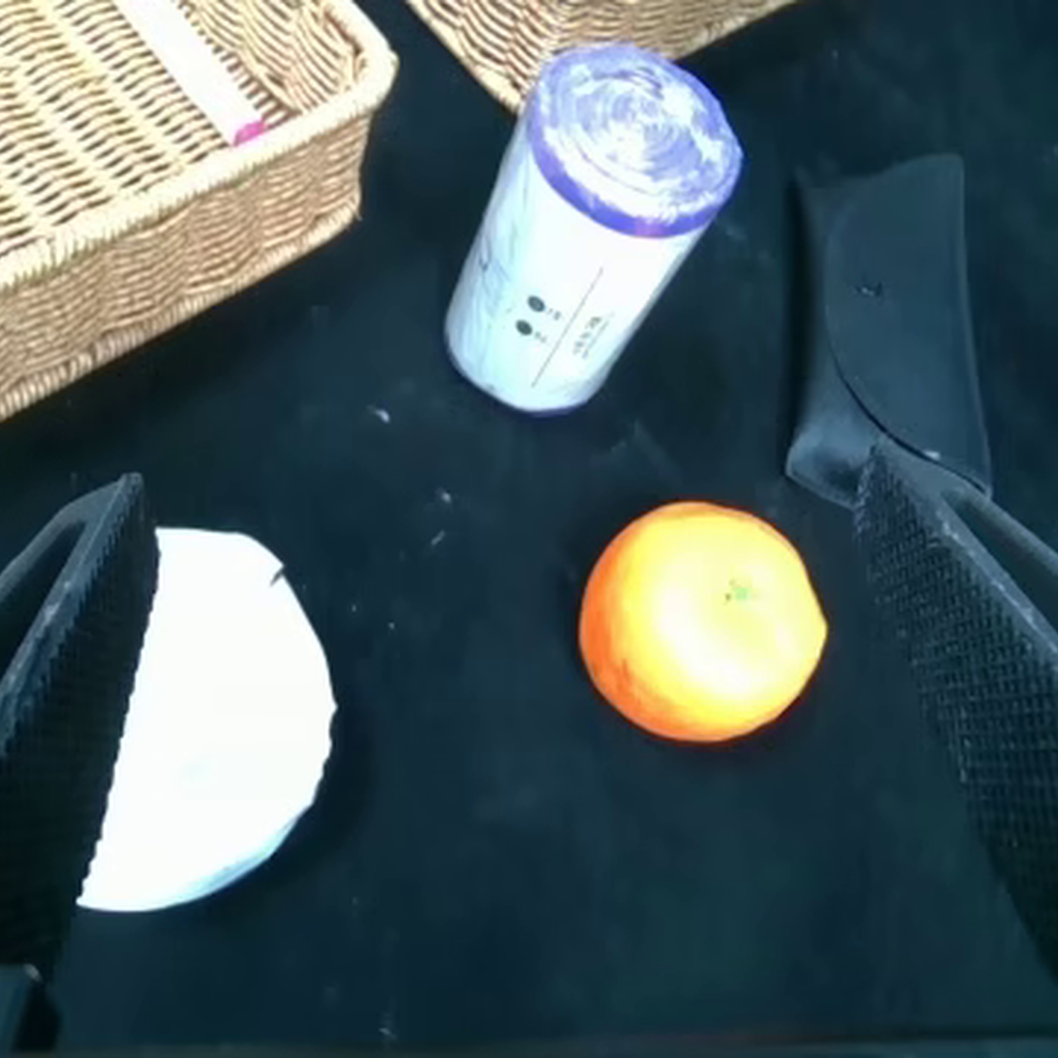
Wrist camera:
Operator: what move in the camera's directions, left/right, up/down and forward/back, gets the orange at (703, 621) to where the purple cap at (627, 121) is? Measure in mm. Count left and up and forward as positive.
Robot: 26, 141, -16
Operator: Is the orange at (703, 621) too broad to fit between fingers with a 50 millimeters opening? Return a boolean.
Robot: True
Operator: Hey, can you tell me if the purple cap at (627, 121) is narrower than 30 millimeters? Return a boolean.
Robot: False
